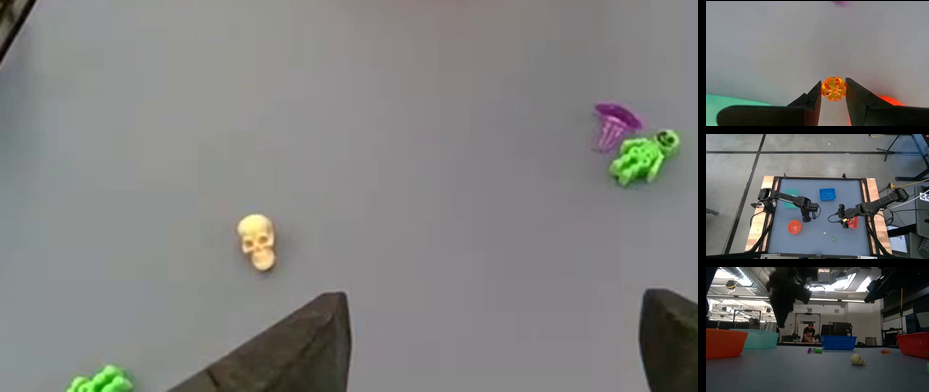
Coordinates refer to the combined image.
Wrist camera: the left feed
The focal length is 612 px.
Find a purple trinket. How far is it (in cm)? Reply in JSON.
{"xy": [614, 123], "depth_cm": 29.0}
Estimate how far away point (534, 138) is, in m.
0.292
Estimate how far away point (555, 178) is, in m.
0.282
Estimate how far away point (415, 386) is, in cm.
24.1
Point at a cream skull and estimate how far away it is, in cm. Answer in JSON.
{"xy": [255, 242], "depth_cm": 25.8}
